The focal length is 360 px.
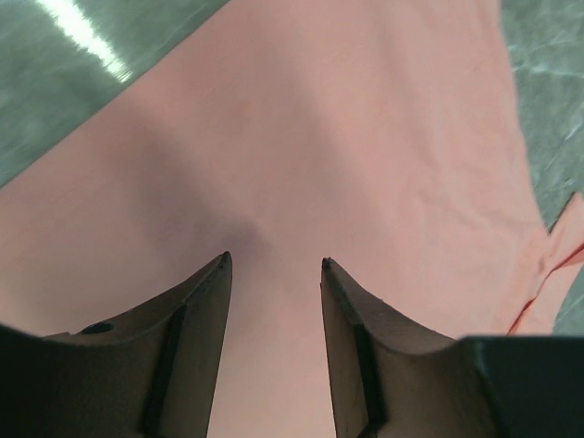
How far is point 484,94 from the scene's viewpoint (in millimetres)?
274

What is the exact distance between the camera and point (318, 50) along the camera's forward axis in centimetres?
19.2

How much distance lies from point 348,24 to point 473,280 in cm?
27.3

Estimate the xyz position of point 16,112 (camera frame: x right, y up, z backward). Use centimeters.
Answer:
(-10.5, 4.0, -13.6)

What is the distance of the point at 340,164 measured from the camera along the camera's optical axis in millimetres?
224

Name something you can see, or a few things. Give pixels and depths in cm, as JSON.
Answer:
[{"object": "strip", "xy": [551, 280], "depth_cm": 45.7}]

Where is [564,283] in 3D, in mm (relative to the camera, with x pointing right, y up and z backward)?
(368, -88, -486)

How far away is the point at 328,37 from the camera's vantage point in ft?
0.633

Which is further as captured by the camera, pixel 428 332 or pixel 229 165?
pixel 229 165

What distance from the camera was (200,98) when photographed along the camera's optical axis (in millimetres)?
169

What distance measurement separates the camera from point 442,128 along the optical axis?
0.859 feet

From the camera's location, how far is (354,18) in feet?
0.646

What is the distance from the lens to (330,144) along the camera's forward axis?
21.6cm

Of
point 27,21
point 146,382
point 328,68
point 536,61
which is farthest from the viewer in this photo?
point 536,61

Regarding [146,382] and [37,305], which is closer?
[146,382]

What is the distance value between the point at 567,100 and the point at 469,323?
0.778ft

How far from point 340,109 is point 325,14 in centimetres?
5.0

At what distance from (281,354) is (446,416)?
224 millimetres
